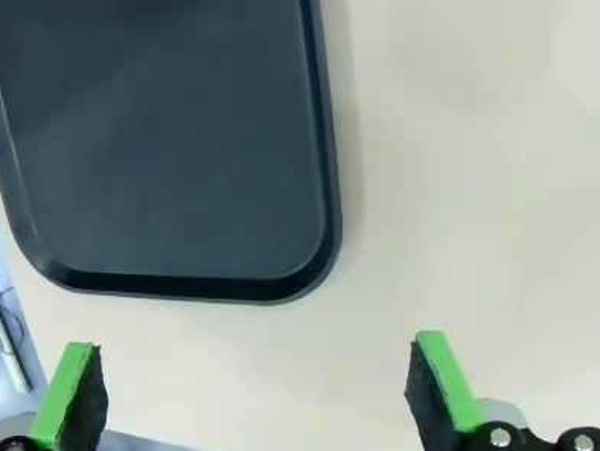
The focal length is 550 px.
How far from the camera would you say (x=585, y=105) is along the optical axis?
11.02 inches

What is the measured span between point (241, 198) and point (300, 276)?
6.4cm

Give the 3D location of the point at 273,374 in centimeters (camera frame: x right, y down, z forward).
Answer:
(-1.9, 11.3, 40.8)

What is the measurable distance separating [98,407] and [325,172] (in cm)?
22.7

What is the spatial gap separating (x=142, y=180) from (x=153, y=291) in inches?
3.26

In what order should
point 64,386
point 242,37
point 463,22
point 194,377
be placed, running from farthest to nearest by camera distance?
1. point 194,377
2. point 242,37
3. point 463,22
4. point 64,386

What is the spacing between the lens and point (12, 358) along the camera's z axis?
181.9cm

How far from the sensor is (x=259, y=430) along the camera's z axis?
1.430 feet

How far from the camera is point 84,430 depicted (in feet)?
0.37

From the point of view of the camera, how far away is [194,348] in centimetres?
41.7

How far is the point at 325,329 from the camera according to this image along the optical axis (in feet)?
1.25

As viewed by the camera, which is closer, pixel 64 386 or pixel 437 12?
pixel 64 386

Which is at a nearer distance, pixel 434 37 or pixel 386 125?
pixel 434 37

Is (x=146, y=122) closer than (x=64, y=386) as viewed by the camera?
No

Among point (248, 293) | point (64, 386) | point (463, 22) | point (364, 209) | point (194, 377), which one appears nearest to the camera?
point (64, 386)

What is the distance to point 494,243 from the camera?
0.33 m

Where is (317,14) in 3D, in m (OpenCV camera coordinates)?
(0.011, -0.116, 0.290)

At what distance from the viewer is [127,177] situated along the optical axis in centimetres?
36.9

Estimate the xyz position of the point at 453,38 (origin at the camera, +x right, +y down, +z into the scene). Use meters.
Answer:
(0.086, -0.102, 0.285)

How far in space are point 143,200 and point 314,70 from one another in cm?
15.3

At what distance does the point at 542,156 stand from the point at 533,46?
6.3 cm

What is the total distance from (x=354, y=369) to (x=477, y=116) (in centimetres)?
19.7

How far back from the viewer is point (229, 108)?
13.03 inches
